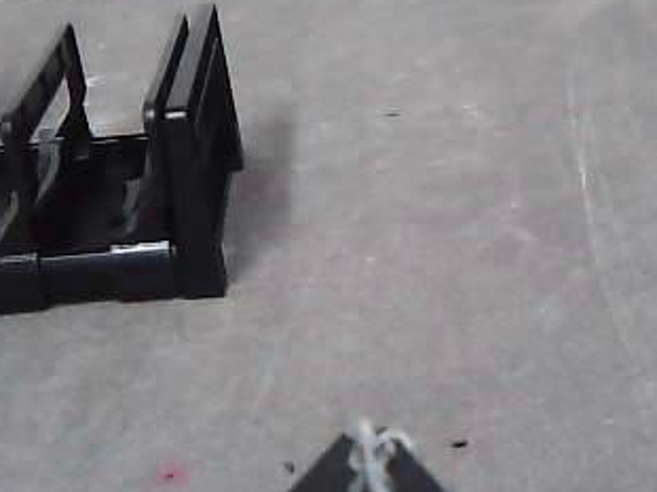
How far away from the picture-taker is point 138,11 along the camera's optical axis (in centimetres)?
67.6

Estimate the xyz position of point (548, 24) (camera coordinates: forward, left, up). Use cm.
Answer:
(58.0, -13.4, 13.6)

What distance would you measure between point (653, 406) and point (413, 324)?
90 mm

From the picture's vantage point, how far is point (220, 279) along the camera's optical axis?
37.2 centimetres

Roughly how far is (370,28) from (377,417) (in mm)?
355

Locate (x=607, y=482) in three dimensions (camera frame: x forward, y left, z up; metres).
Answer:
(0.271, -0.081, -0.069)

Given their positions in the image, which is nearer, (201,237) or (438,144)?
(201,237)

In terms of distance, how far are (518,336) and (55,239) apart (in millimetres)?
193

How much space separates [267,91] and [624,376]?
0.295m

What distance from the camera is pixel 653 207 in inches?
15.43

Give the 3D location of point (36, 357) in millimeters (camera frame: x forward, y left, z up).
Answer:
(352, 106, -41)

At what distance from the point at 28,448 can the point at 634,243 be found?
23.6 centimetres

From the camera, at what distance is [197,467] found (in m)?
0.295

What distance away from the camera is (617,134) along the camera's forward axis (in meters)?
0.450

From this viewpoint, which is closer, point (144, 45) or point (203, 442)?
point (203, 442)

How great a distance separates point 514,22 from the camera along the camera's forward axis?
58.9cm

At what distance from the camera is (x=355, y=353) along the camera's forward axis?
0.334 m

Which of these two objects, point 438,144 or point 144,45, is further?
point 144,45

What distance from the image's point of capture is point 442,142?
1.519ft

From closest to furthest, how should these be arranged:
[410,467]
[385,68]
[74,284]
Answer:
1. [410,467]
2. [74,284]
3. [385,68]

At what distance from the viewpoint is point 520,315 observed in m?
0.342

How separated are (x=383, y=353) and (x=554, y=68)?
25.7 centimetres

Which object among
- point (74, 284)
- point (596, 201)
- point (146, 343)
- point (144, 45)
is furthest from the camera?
point (144, 45)
